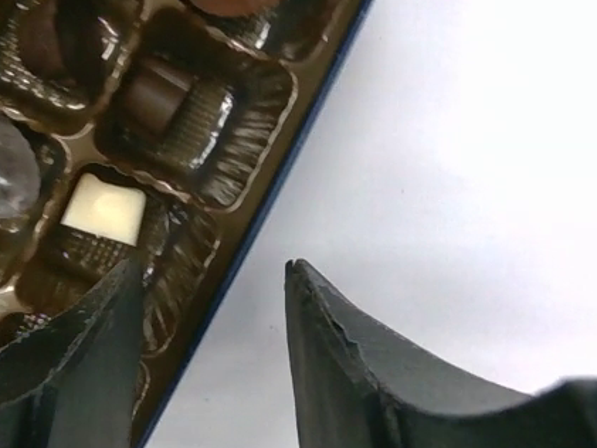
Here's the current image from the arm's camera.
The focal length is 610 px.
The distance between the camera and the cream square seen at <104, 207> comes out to 16.0 cm.
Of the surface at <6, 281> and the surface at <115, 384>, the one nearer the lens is the surface at <115, 384>.
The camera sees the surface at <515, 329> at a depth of 25.5 cm.
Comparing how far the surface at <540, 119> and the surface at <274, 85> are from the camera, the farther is the surface at <540, 119>.
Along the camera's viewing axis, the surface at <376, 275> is 23.2 cm out.
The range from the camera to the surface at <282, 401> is 22.9 cm.
